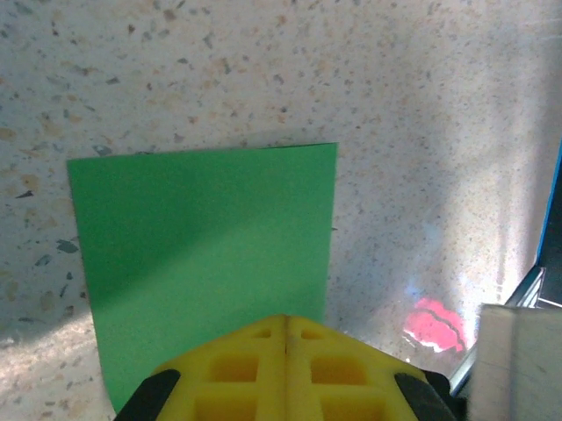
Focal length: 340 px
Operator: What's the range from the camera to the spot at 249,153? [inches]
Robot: ~4.7 inches
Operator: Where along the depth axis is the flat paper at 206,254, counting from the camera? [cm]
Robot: ~11.6 centimetres
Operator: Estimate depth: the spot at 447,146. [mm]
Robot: ~226 millimetres
